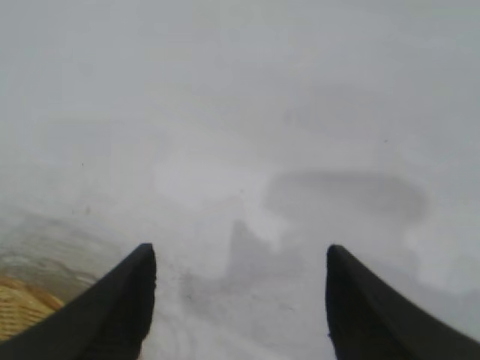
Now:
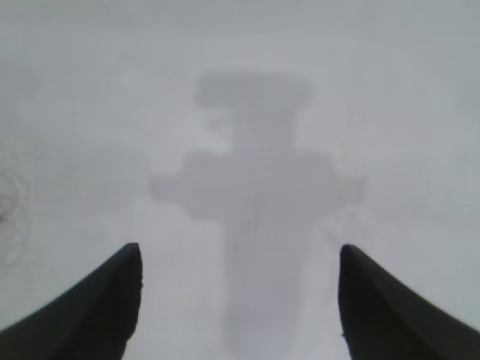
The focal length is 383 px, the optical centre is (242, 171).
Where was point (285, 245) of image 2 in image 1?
out of view
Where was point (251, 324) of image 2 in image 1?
out of view
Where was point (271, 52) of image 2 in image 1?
out of view
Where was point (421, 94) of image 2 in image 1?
out of view
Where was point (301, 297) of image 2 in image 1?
out of view
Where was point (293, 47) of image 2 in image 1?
out of view
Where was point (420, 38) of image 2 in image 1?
out of view
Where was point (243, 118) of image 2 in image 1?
out of view
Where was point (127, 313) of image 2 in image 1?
on the gripper
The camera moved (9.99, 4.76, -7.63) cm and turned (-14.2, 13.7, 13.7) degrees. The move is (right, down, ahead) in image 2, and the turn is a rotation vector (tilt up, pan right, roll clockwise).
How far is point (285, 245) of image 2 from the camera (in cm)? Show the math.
Same point in image 1: out of view, so can't triangulate
Depth ≈ 34.1 cm
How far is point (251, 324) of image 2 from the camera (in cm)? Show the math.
Same point in image 1: out of view, so can't triangulate
Depth ≈ 35.0 cm
